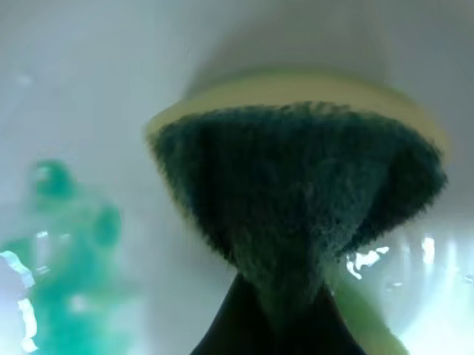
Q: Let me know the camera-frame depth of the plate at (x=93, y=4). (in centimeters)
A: ~7.9 centimeters
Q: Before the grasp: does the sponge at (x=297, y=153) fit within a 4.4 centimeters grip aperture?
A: No
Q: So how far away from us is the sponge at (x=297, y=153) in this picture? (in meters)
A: ~0.090 meters
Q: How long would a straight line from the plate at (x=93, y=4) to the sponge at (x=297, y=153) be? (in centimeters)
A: ~5.0 centimeters
